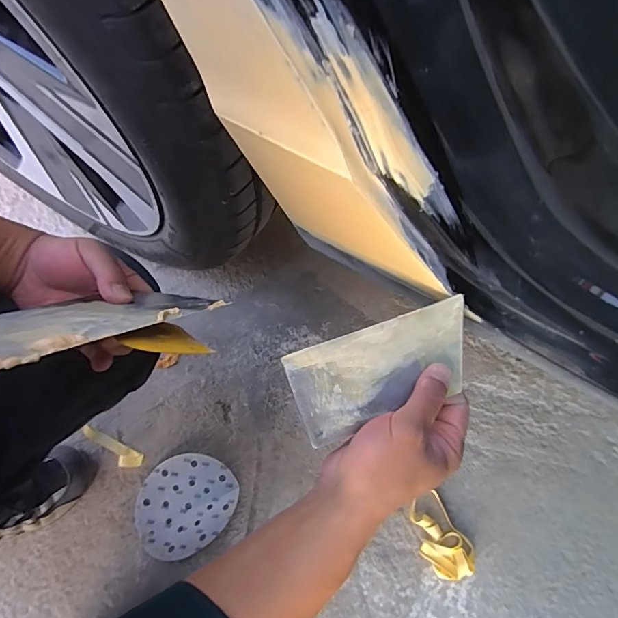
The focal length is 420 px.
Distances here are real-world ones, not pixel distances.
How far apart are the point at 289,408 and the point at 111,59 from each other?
460 millimetres

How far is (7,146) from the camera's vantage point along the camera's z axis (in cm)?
69.2

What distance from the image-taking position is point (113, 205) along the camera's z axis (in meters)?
0.619

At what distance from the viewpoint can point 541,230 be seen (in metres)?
0.288

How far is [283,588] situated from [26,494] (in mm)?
474

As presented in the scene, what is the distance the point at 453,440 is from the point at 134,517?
1.657ft

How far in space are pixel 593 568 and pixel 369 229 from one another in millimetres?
578

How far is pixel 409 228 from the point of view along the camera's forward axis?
0.284m

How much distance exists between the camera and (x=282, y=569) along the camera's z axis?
10.12 inches

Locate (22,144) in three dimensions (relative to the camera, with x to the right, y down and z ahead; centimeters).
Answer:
(-38.0, -21.5, 64.8)

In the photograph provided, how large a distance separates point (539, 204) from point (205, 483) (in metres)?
0.548

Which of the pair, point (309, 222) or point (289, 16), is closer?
point (289, 16)

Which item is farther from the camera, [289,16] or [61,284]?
[61,284]

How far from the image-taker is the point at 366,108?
233mm

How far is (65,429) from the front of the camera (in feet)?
1.599

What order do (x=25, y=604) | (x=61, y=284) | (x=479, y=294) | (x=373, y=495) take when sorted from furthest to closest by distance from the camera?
1. (x=25, y=604)
2. (x=61, y=284)
3. (x=479, y=294)
4. (x=373, y=495)

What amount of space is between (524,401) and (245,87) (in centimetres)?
56.8

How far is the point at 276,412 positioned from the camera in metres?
0.634

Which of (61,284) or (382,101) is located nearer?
(382,101)

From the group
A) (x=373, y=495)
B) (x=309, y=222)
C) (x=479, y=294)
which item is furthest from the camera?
(x=309, y=222)

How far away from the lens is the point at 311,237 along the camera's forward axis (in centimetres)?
40.2

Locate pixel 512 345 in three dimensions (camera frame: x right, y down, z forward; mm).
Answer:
(173, 31, 339)

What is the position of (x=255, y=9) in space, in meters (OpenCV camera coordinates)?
(-0.021, -0.129, 0.207)
